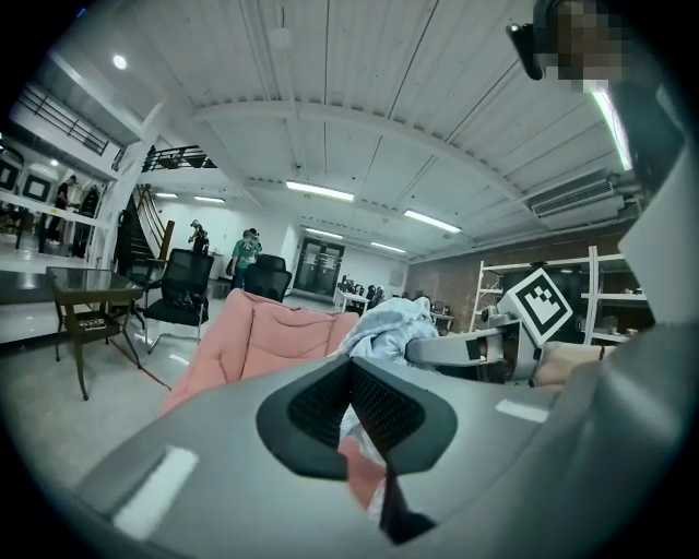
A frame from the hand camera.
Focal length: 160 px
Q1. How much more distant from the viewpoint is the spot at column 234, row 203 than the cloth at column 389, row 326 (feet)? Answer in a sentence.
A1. The distance from the camera to the spot at column 234, row 203 exceeds that to the cloth at column 389, row 326 by 12.2 feet.

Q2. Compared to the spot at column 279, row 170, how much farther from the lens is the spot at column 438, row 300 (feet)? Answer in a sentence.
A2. From the viewpoint, the spot at column 438, row 300 is farther than the spot at column 279, row 170 by approximately 5.8 feet.

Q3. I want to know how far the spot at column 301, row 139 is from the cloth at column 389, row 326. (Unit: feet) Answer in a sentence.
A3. The Euclidean distance from the spot at column 301, row 139 to the cloth at column 389, row 326 measures 9.4 feet.

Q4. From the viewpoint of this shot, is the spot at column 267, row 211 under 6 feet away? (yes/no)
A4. No.

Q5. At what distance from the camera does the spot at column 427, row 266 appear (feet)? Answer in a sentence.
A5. In camera coordinates, the spot at column 427, row 266 has a depth of 16.7 feet.

